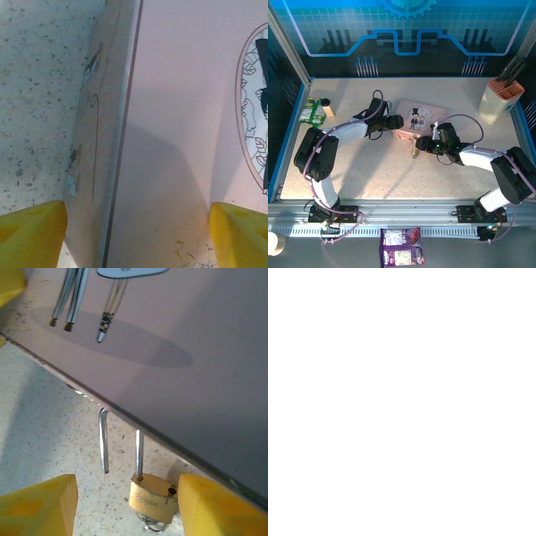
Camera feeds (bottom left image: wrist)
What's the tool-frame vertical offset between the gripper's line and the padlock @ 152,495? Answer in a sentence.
I'd say 35 millimeters down.

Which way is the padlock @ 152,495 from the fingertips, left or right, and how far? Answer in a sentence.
It's 16 millimeters to the right.

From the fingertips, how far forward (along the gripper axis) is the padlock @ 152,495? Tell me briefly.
Close to 25 millimeters.

